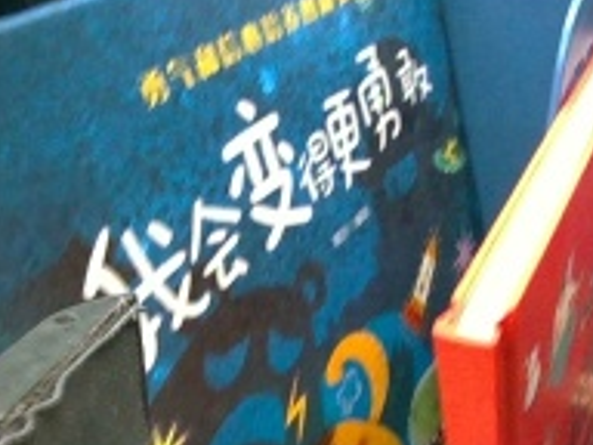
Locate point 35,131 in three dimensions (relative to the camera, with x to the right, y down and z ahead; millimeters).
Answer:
(-50, -17, 137)

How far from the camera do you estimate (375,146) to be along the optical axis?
233mm

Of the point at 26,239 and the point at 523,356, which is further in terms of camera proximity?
the point at 26,239

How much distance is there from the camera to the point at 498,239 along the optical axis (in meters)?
0.12

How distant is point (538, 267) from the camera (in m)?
0.12

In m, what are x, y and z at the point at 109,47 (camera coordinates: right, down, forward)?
(-0.039, -0.037, 0.150)

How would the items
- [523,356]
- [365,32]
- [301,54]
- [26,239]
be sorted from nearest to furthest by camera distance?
[523,356], [26,239], [301,54], [365,32]

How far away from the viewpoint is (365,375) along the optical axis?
236 millimetres

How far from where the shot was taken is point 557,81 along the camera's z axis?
0.563 feet

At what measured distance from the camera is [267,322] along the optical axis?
0.630 feet

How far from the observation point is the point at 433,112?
26.5cm

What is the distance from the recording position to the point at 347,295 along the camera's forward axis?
0.736 ft

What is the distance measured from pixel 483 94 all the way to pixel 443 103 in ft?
0.07

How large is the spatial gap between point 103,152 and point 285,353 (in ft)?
0.27

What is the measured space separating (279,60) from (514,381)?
117 millimetres

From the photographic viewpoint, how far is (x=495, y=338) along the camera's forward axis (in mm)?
103

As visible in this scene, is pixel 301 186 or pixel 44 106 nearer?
pixel 44 106

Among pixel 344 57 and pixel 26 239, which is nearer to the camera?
pixel 26 239

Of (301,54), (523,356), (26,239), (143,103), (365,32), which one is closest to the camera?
(523,356)

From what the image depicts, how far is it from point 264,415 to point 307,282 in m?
0.04

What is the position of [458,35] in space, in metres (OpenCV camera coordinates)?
(0.066, -0.075, 0.271)

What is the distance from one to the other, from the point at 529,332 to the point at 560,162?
0.163 ft

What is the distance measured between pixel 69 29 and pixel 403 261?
14.8cm
